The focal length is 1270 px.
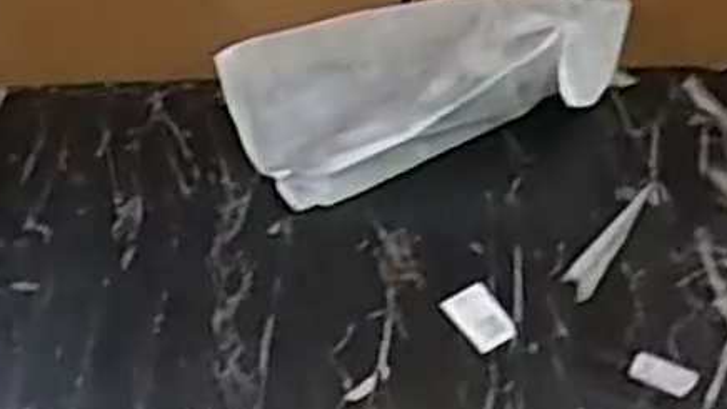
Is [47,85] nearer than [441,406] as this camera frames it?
No

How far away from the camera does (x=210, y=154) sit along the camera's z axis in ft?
3.135

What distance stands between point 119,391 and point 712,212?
425 mm

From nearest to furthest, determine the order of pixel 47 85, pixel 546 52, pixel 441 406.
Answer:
pixel 441 406 → pixel 546 52 → pixel 47 85

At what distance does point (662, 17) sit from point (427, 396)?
13.74 inches

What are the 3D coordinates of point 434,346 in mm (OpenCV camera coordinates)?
(47, 93, 832)

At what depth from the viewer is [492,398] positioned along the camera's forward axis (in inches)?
31.49

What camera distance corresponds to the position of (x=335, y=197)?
93.8cm

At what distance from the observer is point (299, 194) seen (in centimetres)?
92.3

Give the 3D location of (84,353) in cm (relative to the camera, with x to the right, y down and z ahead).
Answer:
(-18.3, 9.8, 84.4)

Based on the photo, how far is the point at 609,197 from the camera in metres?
0.890

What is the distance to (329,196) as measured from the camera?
3.066 ft

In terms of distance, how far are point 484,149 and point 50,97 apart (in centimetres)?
34.9

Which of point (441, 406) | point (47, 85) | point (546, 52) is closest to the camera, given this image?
point (441, 406)

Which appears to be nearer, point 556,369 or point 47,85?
point 556,369

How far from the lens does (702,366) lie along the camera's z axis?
31.80 inches

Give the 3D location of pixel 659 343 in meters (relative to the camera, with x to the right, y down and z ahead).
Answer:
(0.194, 0.091, 0.821)

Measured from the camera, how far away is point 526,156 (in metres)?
0.928

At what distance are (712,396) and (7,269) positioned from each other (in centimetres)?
48.5

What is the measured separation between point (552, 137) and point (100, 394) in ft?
1.212

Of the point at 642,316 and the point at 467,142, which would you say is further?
the point at 467,142

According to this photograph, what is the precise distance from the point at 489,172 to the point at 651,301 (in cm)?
15.7

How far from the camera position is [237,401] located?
0.811 metres
